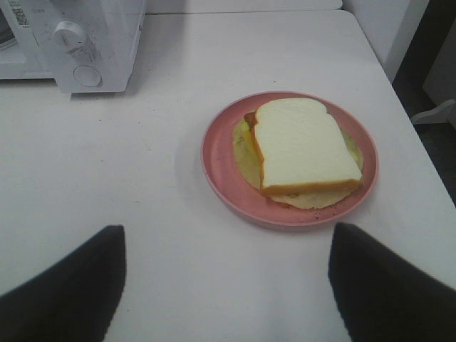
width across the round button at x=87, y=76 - 0.036 m.
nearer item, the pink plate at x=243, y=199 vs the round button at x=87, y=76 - The pink plate.
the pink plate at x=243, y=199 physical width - 0.207 m.
